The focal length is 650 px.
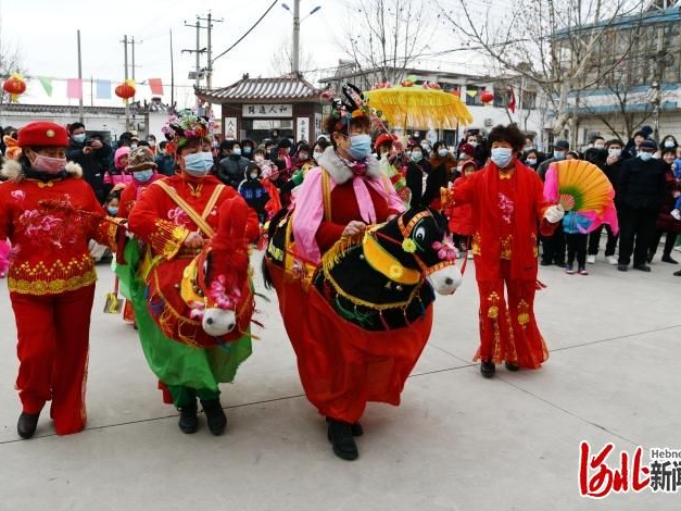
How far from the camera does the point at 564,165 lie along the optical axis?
494 centimetres

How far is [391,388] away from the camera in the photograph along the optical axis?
3547 millimetres

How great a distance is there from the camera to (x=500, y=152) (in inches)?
180

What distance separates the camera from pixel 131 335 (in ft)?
18.8

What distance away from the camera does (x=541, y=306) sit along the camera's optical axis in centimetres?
699

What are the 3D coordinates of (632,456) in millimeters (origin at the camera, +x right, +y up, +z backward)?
(1553, -1066, -3519)

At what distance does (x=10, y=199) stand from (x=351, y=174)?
1823 millimetres

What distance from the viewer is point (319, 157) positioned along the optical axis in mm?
3656

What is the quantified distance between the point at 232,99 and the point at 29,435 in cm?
1441

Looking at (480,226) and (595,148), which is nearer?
(480,226)

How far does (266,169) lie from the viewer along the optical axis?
6024 mm

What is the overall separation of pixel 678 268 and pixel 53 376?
28.9ft

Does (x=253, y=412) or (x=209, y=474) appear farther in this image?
(x=253, y=412)

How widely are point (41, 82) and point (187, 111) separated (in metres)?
21.2

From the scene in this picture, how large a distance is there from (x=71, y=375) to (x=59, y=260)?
685mm

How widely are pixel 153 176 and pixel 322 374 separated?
281 cm

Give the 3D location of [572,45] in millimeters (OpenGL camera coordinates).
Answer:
(4726, 4276, -13430)

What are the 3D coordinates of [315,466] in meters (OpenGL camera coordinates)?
(-0.13, -1.07, -3.32)

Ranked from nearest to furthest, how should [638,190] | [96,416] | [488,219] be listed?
1. [96,416]
2. [488,219]
3. [638,190]

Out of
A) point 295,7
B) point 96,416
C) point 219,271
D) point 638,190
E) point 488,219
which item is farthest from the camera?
point 295,7

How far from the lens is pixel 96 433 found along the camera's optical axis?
3682mm

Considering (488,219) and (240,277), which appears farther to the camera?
(488,219)

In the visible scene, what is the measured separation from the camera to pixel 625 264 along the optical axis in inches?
364
